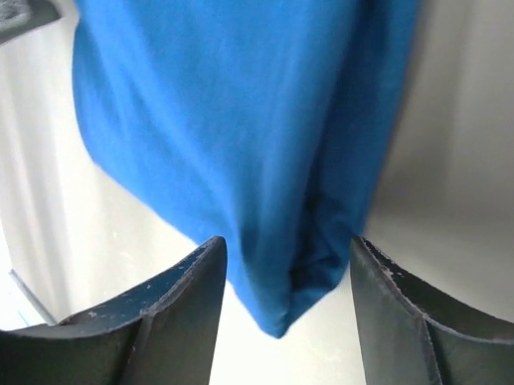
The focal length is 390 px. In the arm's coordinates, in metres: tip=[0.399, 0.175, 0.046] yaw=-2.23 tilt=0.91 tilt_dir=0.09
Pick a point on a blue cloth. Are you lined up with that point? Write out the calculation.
Blue cloth: pixel (239, 73)
Spot straight below the gripper: (294, 240)
Error right in the picture ≈ -0.031 m
Error up in the picture ≈ 0.062 m
Picture right, in the arm's axes = (cos(yaw), sin(yaw)) = (cos(-2.23), sin(-2.23)) = (-0.612, -0.790)
Picture up, in the arm's axes = (-sin(yaw), cos(yaw)) = (0.790, -0.612)
Move = error right · picture right + error up · picture up = -0.031 · (-0.612, -0.790) + 0.062 · (0.790, -0.612) = (0.068, -0.013) m
Target = tip + move = (0.399, 0.175) + (0.068, -0.013) = (0.467, 0.162) m
Distance to move = √(0.068² + (-0.013)²) = 0.069 m
Lined up (within 0.02 m)? 0.069 ≥ 0.02, so no
